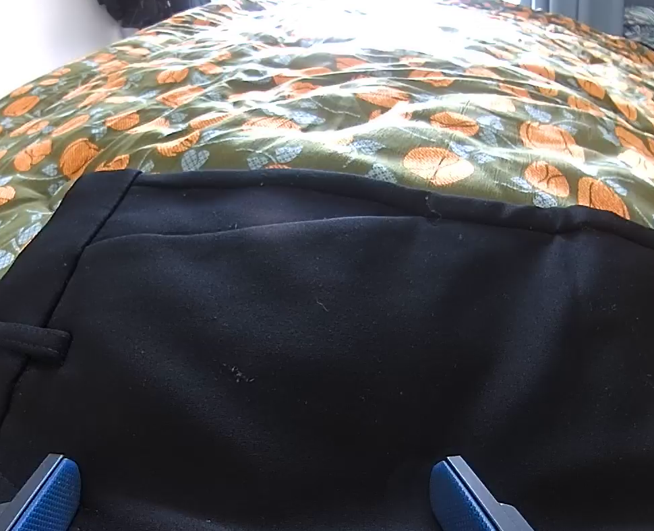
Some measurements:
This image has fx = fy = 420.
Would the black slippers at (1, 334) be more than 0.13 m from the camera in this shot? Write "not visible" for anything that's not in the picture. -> not visible
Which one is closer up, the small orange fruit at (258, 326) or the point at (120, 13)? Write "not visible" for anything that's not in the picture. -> not visible
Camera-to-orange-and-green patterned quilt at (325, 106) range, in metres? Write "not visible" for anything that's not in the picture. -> about 0.274 m
